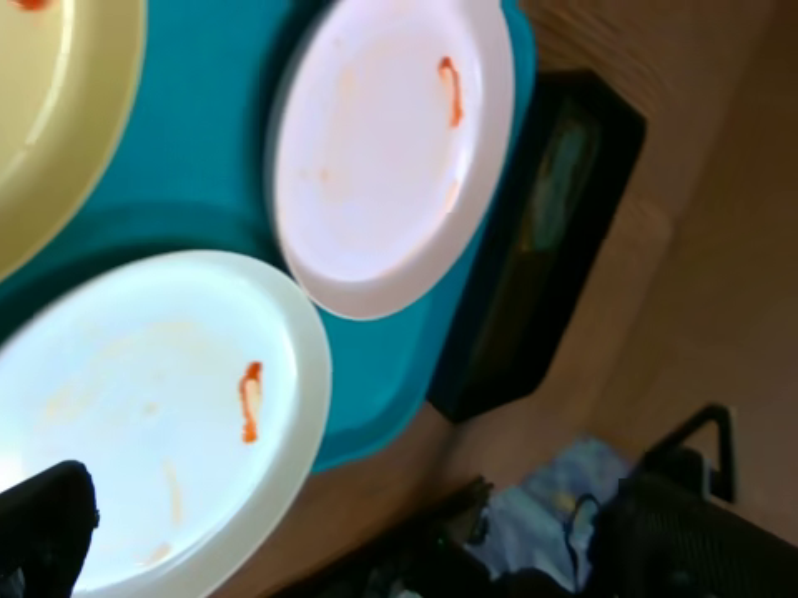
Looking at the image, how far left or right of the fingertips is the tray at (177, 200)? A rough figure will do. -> Left 7 centimeters
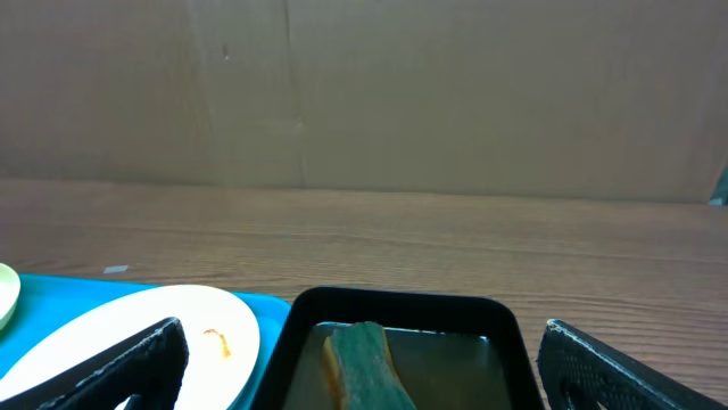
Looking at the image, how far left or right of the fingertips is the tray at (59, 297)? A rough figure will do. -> Left 32 centimeters
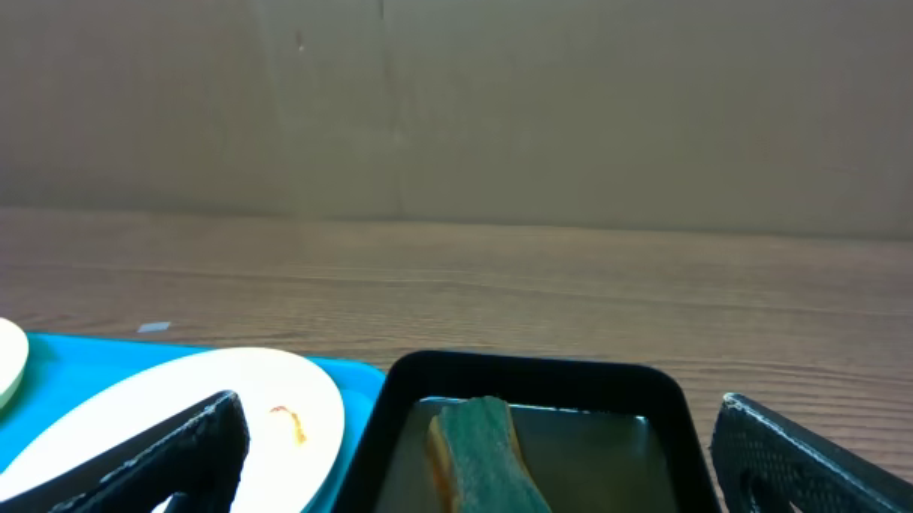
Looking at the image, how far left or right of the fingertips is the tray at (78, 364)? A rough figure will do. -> Left 32 centimeters
